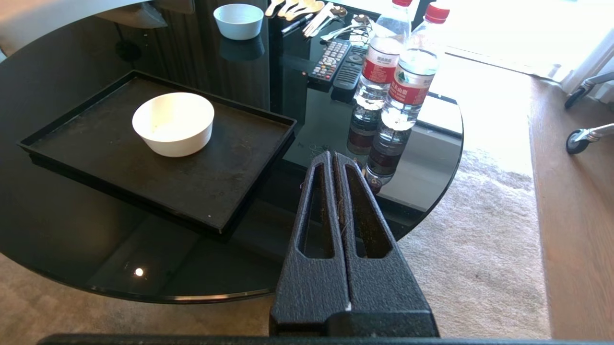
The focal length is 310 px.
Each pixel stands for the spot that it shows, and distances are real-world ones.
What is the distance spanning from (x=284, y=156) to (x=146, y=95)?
0.978 ft

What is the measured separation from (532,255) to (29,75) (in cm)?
133.4

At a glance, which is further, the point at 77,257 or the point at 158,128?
the point at 158,128

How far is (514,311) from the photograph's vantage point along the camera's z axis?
2.641 feet

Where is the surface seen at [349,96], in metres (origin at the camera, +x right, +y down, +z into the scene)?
(0.085, -0.164, 0.636)

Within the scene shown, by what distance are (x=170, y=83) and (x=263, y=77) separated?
0.605 feet

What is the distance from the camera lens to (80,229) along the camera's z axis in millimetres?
393

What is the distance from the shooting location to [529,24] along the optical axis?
1670 mm

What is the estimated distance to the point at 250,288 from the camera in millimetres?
357

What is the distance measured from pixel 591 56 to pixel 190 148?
1.82 meters

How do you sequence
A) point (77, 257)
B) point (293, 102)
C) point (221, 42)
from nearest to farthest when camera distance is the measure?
point (77, 257)
point (293, 102)
point (221, 42)

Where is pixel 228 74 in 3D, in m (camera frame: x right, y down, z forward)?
(-0.170, -0.216, 0.654)

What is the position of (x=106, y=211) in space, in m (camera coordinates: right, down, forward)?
(-0.272, 0.048, 0.413)

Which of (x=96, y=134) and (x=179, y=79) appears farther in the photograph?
(x=179, y=79)

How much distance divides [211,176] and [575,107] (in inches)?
69.54

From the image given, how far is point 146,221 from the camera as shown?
0.41 metres

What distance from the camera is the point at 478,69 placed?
5.370ft

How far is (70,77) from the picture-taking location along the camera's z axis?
60.3 cm

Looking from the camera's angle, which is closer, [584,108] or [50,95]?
[50,95]

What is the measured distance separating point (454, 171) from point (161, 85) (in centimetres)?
56.2

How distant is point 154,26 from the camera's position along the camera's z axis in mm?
776

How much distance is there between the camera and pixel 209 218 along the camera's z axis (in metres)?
0.41

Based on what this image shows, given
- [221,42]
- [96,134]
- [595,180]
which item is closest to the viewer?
[96,134]
